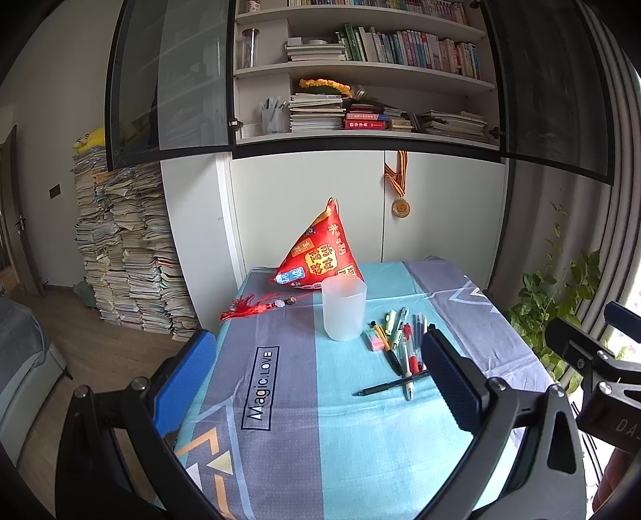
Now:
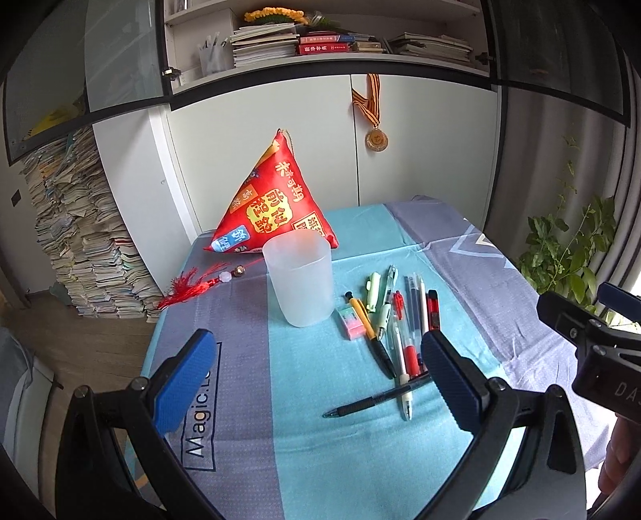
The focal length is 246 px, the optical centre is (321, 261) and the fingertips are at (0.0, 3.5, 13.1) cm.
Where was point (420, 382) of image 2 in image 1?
[419, 376]
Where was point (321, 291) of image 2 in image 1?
[356, 317]
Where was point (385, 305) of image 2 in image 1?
[398, 330]
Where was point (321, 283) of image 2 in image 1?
[356, 312]
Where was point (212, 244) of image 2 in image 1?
[276, 277]
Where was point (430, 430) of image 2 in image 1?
[425, 408]
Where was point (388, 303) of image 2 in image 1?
[400, 329]
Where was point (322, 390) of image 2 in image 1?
[353, 380]
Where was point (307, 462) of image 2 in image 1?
[341, 423]
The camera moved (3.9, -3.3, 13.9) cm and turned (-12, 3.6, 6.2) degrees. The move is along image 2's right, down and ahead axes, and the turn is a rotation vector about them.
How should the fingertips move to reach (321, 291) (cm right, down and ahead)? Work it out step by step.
In image 1: (356, 317)
Lens distortion: too large to triangulate
Estimated depth ≈ 26.9 cm
Right of the camera = (x - centre x) * depth / focal length = (321 - 321) * 26.9 / 246 = 0.0 cm
Down from the camera = (y - centre y) * depth / focal length = (291 - 261) * 26.9 / 246 = 3.3 cm
From the fingertips = (right, down, depth) - fingertips = (0.0, 3.3, 26.9) - (0.0, 3.5, 13.1) = (0.0, -0.2, 13.8) cm
If I closed now, would that point be between the fingertips? no
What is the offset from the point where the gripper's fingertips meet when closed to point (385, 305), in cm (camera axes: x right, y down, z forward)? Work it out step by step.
In image 1: (398, 330)
Lens distortion: too large to triangulate
Estimated depth ≈ 29.1 cm
Right of the camera ≈ 7.7 cm
Down from the camera ≈ 5.4 cm
From the fingertips = (right, down, depth) - fingertips = (7.7, 5.4, 29.1) - (0.0, 3.5, 13.1) = (7.7, 1.9, 16.0) cm
If I closed now, would that point be between the fingertips? no
